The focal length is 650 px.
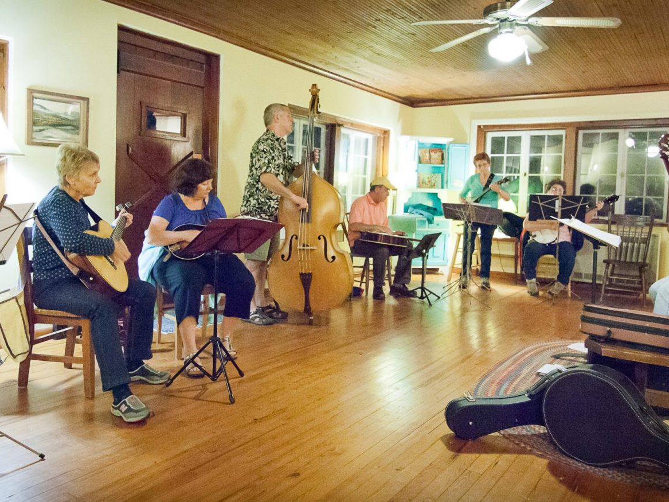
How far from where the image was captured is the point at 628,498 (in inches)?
88.7

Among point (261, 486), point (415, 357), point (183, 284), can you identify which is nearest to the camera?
point (261, 486)

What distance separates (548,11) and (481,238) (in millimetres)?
3072

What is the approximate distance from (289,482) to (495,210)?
4464 mm

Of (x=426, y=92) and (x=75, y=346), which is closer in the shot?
(x=75, y=346)

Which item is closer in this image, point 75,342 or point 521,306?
point 75,342

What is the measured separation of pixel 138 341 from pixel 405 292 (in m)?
3.61

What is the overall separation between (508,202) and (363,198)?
10.5ft

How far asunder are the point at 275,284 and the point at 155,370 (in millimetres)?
1332

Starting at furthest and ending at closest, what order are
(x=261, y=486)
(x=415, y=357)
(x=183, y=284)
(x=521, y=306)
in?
(x=521, y=306) > (x=415, y=357) > (x=183, y=284) > (x=261, y=486)

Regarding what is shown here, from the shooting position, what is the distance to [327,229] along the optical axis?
452 cm

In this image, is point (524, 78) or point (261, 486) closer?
point (261, 486)

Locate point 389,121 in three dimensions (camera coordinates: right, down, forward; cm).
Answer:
(71, -167, 852)

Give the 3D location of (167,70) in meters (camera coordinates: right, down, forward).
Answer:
(-1.33, -1.43, 5.14)

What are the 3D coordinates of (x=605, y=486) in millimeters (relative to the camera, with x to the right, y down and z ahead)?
(953, 828, 2346)

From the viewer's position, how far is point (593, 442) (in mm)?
2464

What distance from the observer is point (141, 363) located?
3.40 meters

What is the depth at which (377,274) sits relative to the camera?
20.8ft

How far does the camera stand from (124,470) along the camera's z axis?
90.2 inches

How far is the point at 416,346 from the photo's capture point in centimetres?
440

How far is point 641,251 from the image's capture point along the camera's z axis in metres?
7.41

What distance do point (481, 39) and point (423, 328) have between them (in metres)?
2.52

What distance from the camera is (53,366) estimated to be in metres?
3.62
